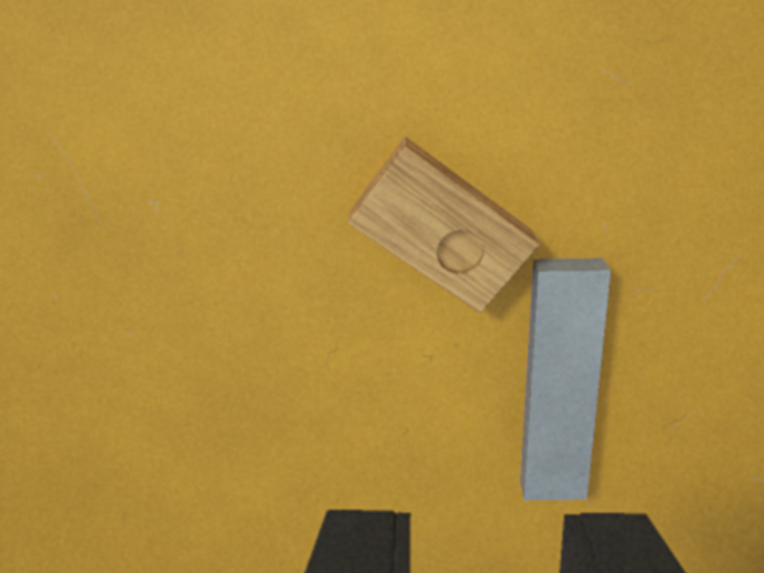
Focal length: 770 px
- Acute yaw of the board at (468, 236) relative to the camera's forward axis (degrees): 57 degrees
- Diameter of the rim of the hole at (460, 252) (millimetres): 18mm
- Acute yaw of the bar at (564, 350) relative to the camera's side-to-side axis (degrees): 89 degrees
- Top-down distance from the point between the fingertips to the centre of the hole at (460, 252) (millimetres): 35mm
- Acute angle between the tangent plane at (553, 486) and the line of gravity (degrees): 90 degrees
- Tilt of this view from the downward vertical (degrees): 24 degrees
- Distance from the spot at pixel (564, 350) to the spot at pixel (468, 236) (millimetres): 64mm
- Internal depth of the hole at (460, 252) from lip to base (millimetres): 4mm
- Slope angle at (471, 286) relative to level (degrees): 0 degrees
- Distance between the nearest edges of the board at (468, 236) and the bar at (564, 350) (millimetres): 8mm
